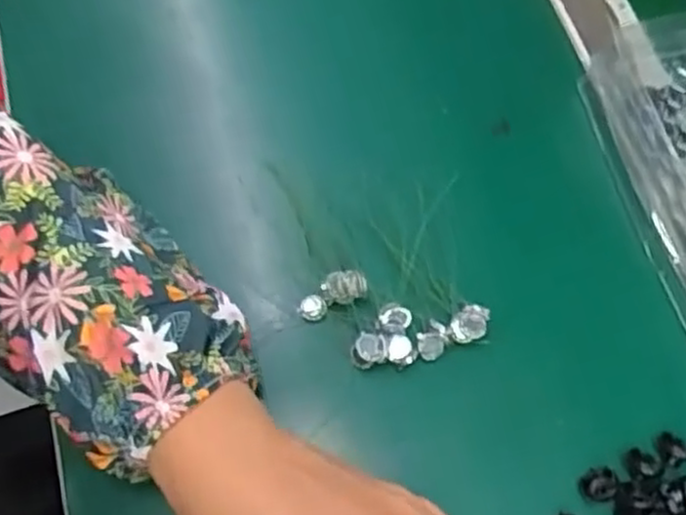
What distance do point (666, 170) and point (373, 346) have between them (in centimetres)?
16.6

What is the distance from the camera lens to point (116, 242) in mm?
287

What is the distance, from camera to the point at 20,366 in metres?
0.280

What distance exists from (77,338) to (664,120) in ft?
0.949

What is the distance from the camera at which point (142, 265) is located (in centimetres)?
29.1

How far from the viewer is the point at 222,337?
0.283 m

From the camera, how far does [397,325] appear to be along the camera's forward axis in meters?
0.326

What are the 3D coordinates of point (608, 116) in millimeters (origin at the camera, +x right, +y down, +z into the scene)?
(136, -72, 374)

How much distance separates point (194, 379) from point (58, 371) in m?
0.049

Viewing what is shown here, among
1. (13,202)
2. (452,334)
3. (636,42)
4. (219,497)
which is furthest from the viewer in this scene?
(636,42)

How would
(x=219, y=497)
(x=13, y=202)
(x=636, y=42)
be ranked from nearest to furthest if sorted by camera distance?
1. (x=219, y=497)
2. (x=13, y=202)
3. (x=636, y=42)

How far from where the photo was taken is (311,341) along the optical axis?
0.335m

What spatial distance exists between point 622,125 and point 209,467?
26.2cm

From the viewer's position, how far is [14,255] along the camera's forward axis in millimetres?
275

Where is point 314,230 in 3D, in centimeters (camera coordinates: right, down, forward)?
(-1.4, -1.3, 35.3)

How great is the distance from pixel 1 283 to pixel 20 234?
20 millimetres

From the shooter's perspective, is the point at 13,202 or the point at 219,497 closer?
the point at 219,497

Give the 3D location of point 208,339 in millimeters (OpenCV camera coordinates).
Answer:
(-52, 32, 278)

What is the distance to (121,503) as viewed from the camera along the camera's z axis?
1.052 ft

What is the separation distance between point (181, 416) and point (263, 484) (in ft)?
0.124

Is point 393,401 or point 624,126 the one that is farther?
point 624,126

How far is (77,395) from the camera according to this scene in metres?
0.260

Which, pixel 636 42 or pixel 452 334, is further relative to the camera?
pixel 636 42
